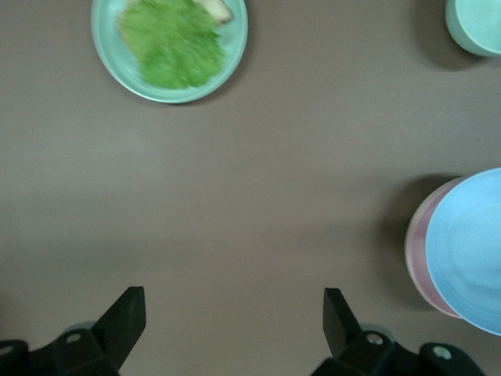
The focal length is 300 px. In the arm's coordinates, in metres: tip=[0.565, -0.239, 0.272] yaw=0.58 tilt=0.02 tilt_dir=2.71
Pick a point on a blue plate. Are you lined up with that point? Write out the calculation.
Blue plate: at (470, 251)
Where the gripper would land: (248, 220)
Gap right in the picture ≈ 0.310 m
Gap up in the picture ≈ -0.044 m
Picture right, in the arm's axes = (cos(yaw), sin(yaw)) = (cos(0.58), sin(0.58)) = (0.836, 0.548)
Picture up, in the arm's axes = (-sin(yaw), cos(yaw)) = (-0.548, 0.836)
Move = gap right × picture right + gap up × picture up = 0.310 × (0.836, 0.548) + (-0.044) × (-0.548, 0.836) = (0.283, 0.133) m
Target = tip + move = (0.565, -0.239) + (0.283, 0.133) = (0.848, -0.106) m
Length of the move = √(0.283² + 0.133²) = 0.313 m
Lined up (within 0.02 m)? 0.313 ≥ 0.02, so no
